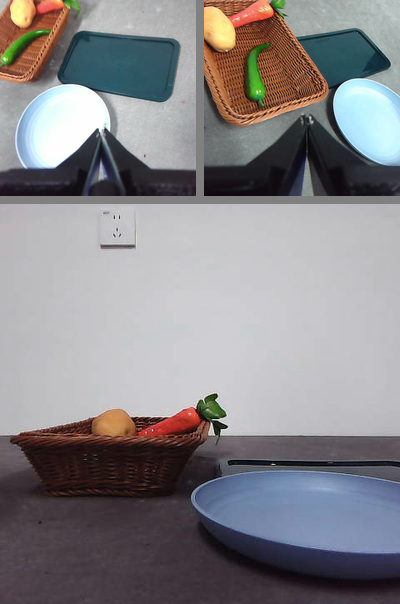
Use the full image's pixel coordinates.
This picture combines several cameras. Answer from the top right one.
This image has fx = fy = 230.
By how much should the gripper move forward to bring its tips level with the dark-green pepper @ (x=254, y=75)? Answer in cm.
=> The dark-green pepper @ (x=254, y=75): 26.6 centimetres.
How far would the fingers have to move in a straight line to touch the potato @ (x=215, y=28)? Answer in cm.
=> About 34.0 centimetres from the potato @ (x=215, y=28).
Left or right of the claw is the dark-green pepper @ (x=254, y=75)?
=> Left, judging by the image.
